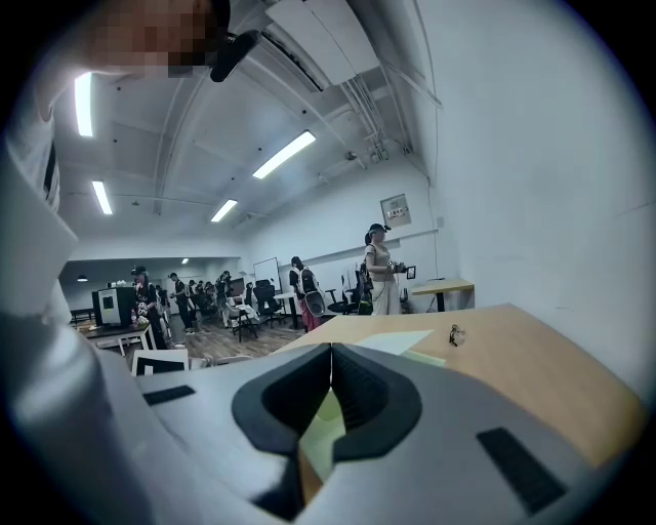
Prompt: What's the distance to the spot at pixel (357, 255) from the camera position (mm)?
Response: Around 3152 millimeters.

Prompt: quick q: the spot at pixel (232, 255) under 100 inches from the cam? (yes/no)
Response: No.

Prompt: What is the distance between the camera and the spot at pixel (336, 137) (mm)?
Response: I'd say 2323 millimeters.

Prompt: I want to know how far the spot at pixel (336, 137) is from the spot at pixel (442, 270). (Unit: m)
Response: I get 2.982 meters.

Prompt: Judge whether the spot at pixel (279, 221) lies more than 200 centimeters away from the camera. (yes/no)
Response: Yes.

